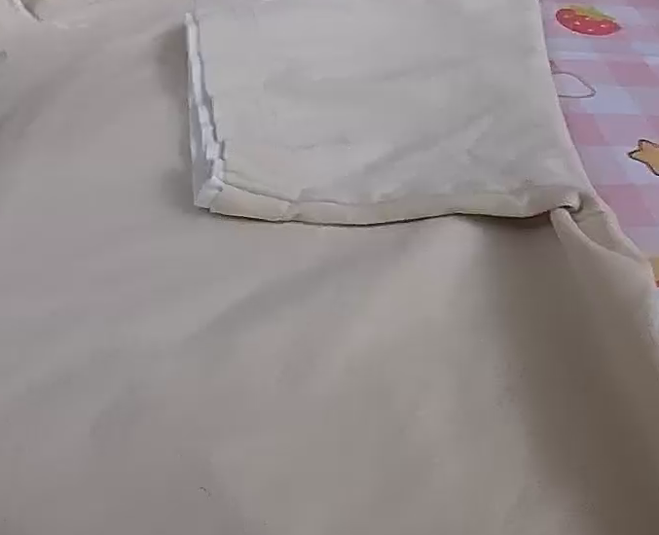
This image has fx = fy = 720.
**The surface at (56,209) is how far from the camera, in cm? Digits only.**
25.9

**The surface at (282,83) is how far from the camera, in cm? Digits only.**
30.0

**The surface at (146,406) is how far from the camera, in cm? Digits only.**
19.0

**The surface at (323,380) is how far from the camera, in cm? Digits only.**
19.4

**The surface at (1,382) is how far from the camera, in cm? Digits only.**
19.9

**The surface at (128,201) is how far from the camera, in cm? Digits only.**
25.8

